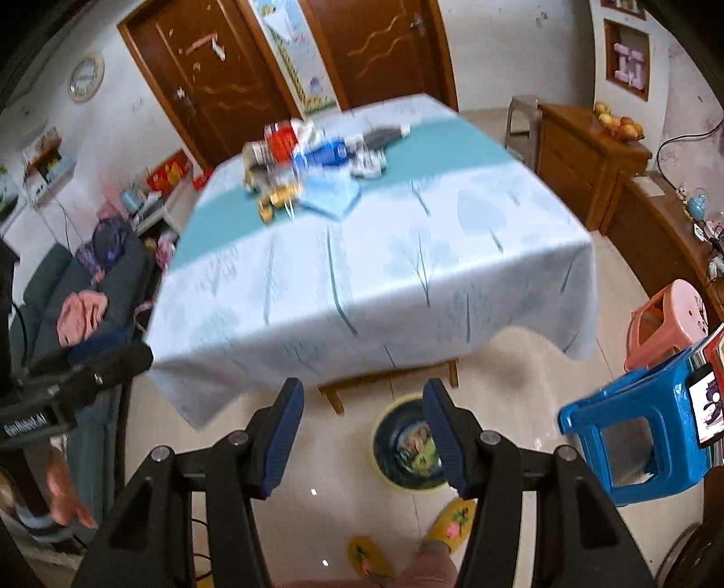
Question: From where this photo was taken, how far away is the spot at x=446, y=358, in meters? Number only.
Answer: 0.416

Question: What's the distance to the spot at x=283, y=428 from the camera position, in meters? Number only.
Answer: 0.090

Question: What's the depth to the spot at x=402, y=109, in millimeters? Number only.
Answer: 556

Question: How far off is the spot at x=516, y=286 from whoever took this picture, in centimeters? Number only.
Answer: 29.1

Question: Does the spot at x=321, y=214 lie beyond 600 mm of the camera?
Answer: no

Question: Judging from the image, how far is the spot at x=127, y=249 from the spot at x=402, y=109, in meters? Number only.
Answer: 1.866

